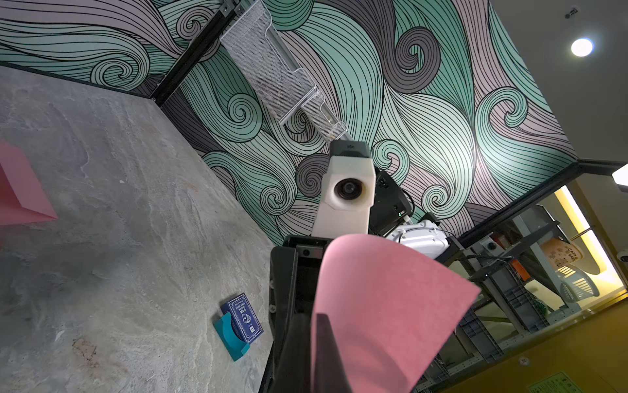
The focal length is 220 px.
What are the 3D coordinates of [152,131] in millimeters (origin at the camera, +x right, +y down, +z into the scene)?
(-440, -181, 614)

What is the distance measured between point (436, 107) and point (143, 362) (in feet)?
2.924

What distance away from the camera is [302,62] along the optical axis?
27.67 inches

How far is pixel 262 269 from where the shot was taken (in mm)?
646

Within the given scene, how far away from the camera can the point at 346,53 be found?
2.254 feet

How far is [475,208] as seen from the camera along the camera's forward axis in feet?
2.509

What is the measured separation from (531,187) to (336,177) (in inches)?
36.08

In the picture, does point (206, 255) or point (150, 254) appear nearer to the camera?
point (150, 254)

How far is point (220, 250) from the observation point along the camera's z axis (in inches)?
21.75

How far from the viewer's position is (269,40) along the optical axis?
2.099 feet

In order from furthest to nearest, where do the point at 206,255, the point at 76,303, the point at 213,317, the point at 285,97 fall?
1. the point at 285,97
2. the point at 206,255
3. the point at 213,317
4. the point at 76,303

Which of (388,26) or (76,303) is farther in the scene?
(388,26)

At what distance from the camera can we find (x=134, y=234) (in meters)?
0.398

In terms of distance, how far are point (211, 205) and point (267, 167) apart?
0.798 ft

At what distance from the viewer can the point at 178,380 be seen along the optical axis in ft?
1.049

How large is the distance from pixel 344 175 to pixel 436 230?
0.357 metres

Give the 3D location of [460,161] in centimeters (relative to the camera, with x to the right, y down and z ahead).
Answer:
(50.1, -12.2, 73.4)
